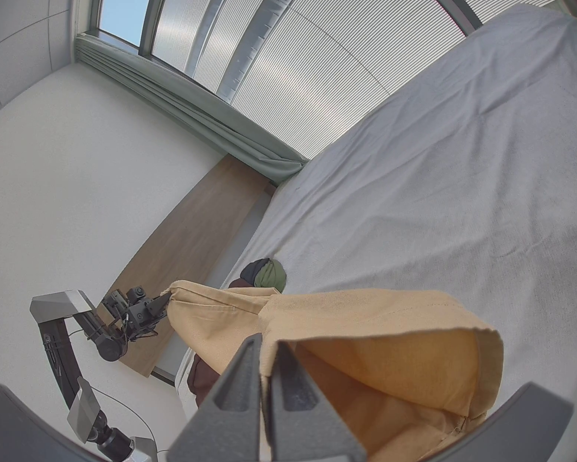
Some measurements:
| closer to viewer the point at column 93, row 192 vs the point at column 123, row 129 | The point at column 93, row 192. |
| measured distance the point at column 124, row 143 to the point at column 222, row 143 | 707 mm. |
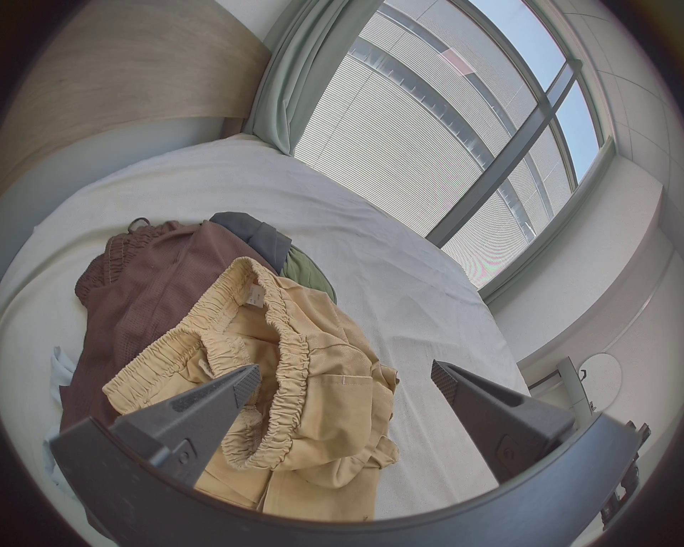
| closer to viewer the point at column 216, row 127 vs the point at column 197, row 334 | The point at column 197, row 334. |
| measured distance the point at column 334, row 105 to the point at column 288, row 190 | 749 mm. |
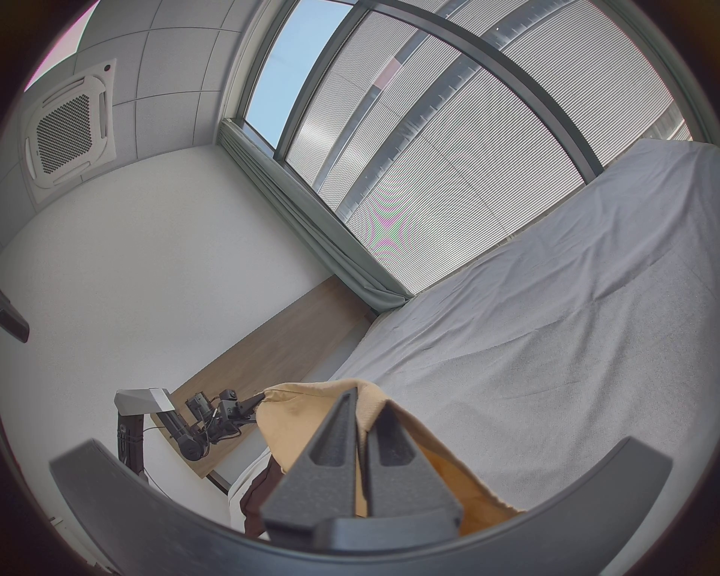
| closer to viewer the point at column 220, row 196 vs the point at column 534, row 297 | The point at column 534, row 297. |
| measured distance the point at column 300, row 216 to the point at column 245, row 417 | 1330 mm. |
